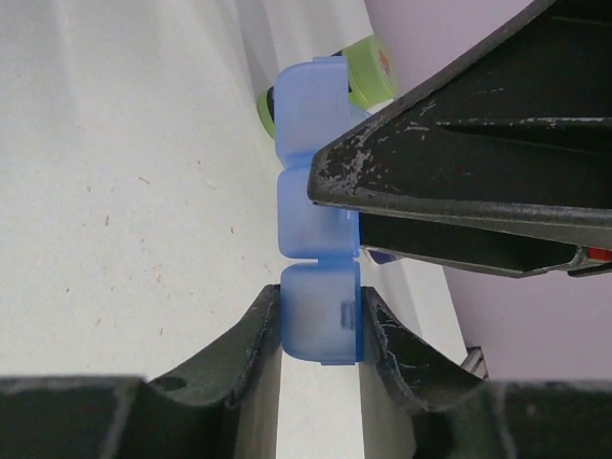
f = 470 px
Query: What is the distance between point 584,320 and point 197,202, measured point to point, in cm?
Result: 66.0
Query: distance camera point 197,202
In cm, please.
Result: 29.5
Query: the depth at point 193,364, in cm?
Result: 8.9
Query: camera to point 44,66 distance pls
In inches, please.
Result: 9.1
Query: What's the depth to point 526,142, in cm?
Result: 11.2
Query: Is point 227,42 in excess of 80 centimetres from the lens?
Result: no
